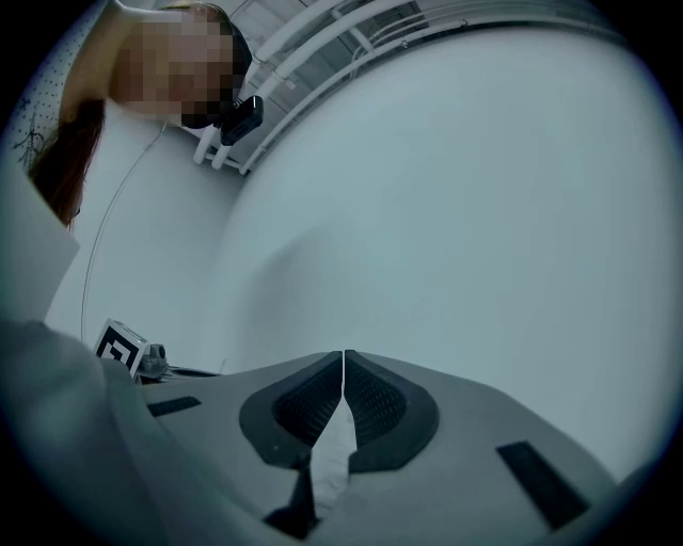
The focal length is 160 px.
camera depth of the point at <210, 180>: 104.9 cm
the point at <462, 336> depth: 11.2 cm
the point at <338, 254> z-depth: 22.8 cm
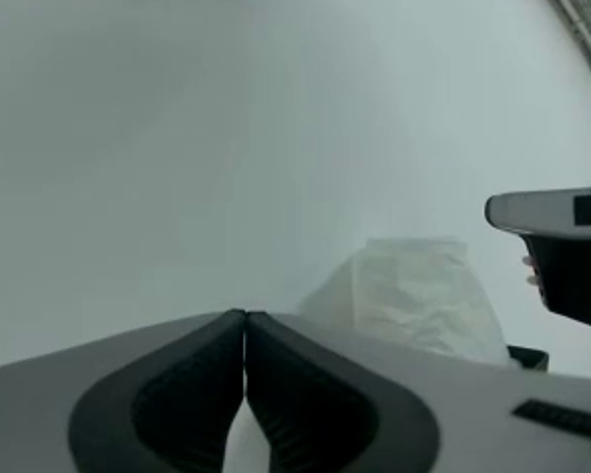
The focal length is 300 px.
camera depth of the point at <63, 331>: 12.4 cm
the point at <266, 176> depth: 18.2 cm
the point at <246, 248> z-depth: 17.5 cm
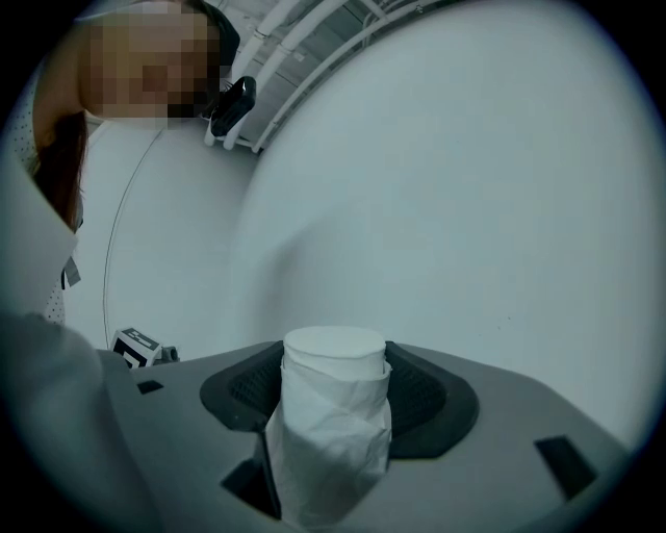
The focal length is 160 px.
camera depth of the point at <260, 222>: 51.6 cm
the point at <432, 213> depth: 12.6 cm
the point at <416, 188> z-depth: 14.2 cm
